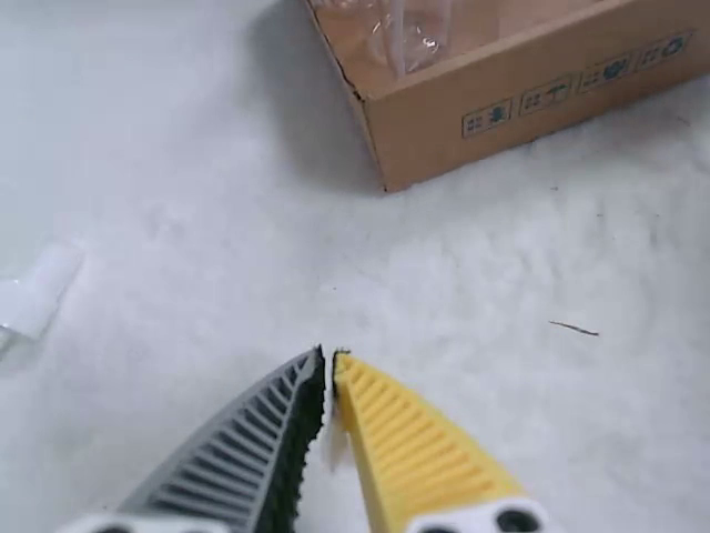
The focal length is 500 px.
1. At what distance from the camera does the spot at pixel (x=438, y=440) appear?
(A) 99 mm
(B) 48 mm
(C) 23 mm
A
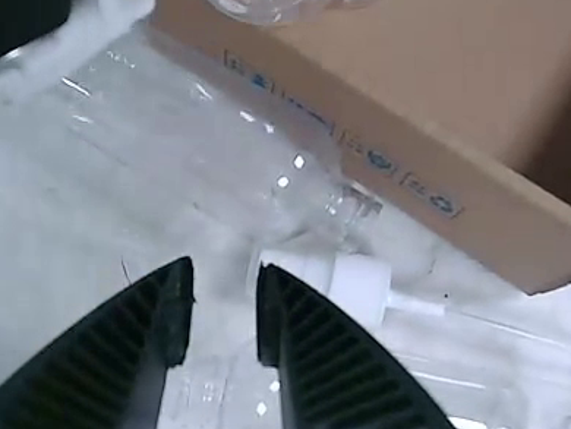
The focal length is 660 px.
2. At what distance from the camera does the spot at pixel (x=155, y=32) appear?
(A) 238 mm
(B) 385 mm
A
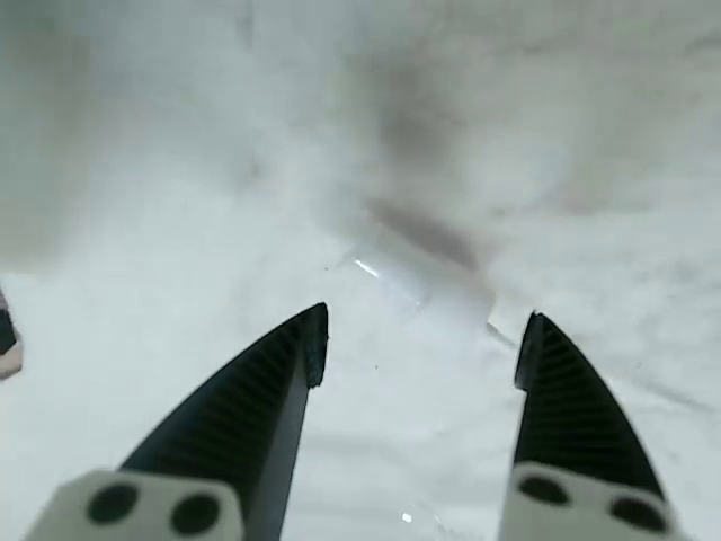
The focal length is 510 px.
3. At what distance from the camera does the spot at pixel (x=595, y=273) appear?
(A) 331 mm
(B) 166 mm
B
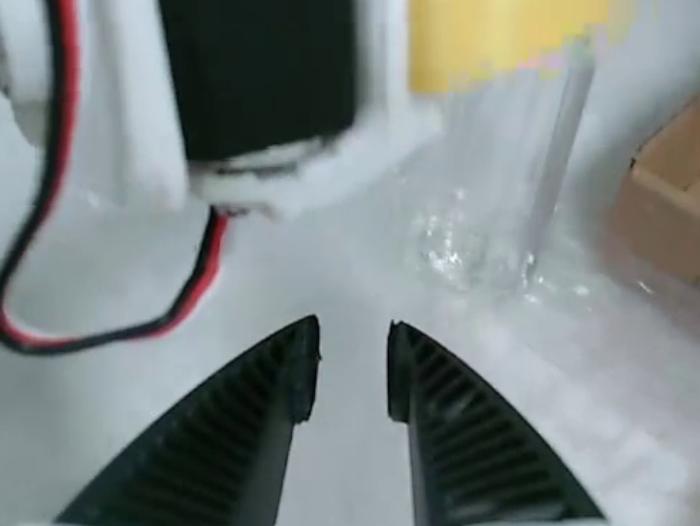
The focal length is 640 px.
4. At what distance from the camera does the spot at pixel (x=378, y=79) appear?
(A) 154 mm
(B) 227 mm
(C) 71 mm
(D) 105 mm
C
